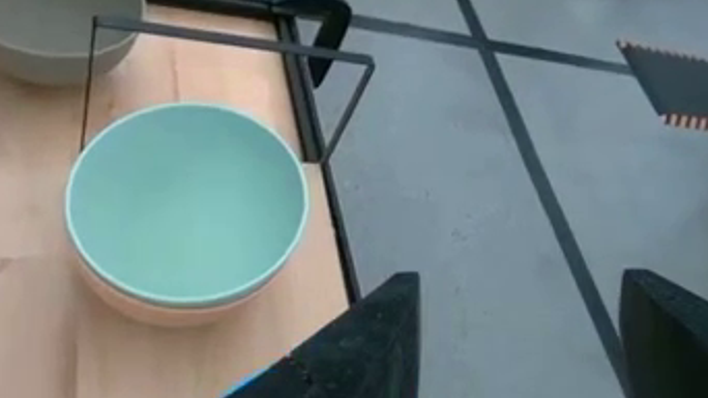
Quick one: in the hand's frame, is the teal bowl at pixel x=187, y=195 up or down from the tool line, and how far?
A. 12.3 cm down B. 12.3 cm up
A. 12.3 cm down
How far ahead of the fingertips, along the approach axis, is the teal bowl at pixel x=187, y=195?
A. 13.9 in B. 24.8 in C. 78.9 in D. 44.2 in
A. 13.9 in
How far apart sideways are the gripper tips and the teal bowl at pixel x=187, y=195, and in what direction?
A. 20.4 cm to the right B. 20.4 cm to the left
B. 20.4 cm to the left
